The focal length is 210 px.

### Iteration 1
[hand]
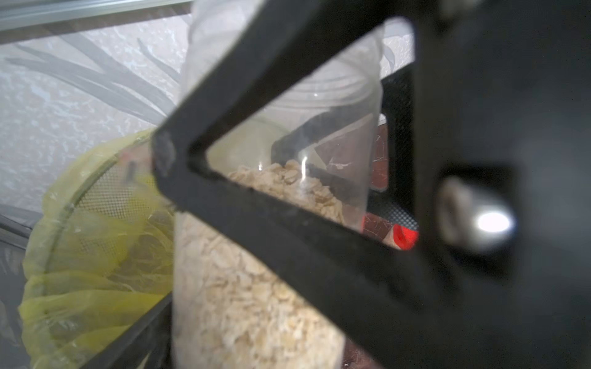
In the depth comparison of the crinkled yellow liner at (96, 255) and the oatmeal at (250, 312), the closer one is the oatmeal.

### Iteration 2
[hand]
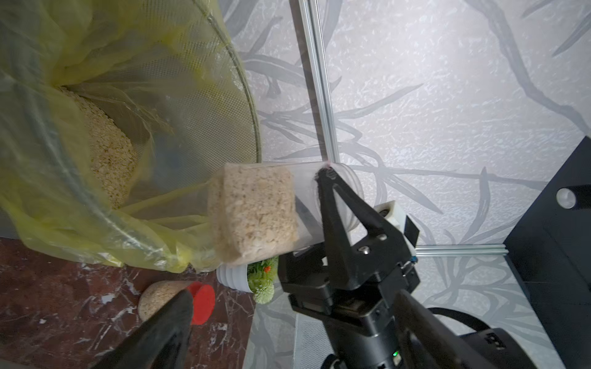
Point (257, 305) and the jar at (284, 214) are 35.7 inches apart.
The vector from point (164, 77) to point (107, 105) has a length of 5.4 inches.

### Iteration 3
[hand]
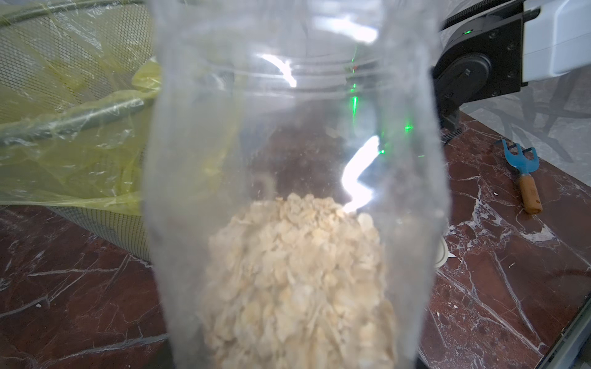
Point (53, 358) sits 10.9 inches from the camera.
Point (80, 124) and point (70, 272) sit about 14.8 inches from each other.
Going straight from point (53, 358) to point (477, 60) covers 23.4 inches.
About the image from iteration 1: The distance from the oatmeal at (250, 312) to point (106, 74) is 17.5 inches.
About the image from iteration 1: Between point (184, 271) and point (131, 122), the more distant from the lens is point (131, 122).
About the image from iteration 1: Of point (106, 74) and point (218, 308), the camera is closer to point (218, 308).
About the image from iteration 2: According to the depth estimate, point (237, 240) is 4.8 inches from the camera.
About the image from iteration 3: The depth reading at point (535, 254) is 14.5 inches.
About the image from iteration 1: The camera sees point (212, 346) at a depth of 2.4 inches.
